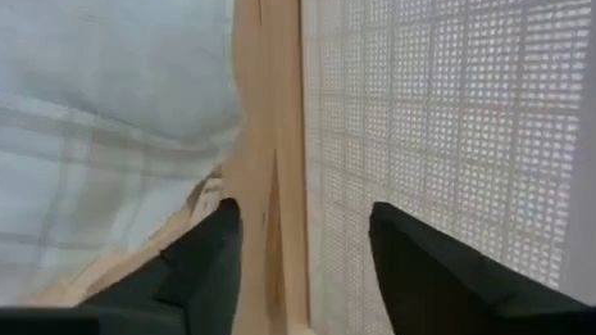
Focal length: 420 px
> What is the true 3D distance from the spot at pixel (551, 46) to the spot at pixel (115, 241)? A rough figure will do.
About 229 millimeters.
> Find out if the spot at pixel (463, 22) is farther than 100 millimeters from the camera
Yes.
> distance camera the spot at pixel (51, 134)
A rough figure will do.
About 206 millimeters.
> distance from camera to the spot at pixel (419, 286)? A rough figure will do.
About 81 millimeters.
> Is the spot at pixel (551, 46) less than 70 millimeters away from where the picture was taken?
No.
